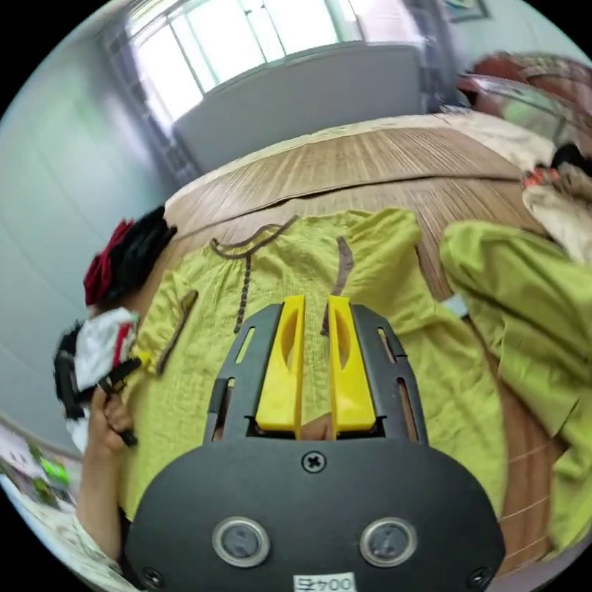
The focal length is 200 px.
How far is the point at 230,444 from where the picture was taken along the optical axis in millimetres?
47

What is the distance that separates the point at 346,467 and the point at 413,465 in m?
0.018

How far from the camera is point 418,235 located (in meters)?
0.242

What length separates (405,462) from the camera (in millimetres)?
37

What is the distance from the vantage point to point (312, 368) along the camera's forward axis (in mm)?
219

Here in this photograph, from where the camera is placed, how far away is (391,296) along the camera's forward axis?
217 mm

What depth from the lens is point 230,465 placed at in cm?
4.2

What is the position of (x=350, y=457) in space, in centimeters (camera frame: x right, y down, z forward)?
(1.3, 4.2, 4.1)

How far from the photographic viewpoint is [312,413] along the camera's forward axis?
18.9cm

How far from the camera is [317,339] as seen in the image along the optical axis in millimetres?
238

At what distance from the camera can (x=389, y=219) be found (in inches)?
10.65

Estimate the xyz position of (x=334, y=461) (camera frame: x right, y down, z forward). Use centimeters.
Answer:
(0.9, 4.2, 4.1)

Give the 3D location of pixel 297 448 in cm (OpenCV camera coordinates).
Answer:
(-0.1, 4.1, 4.5)
